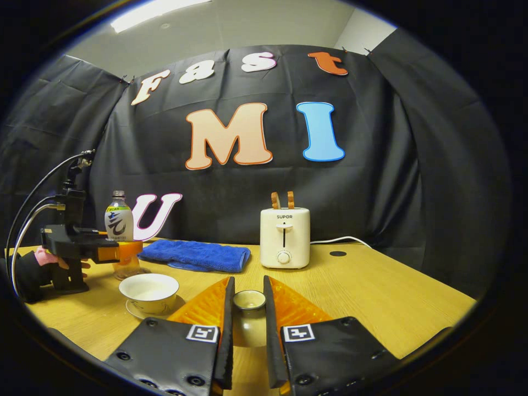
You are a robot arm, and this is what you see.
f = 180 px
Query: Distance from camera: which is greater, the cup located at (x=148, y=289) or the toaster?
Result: The toaster
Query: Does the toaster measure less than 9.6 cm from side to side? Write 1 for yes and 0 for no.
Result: 0
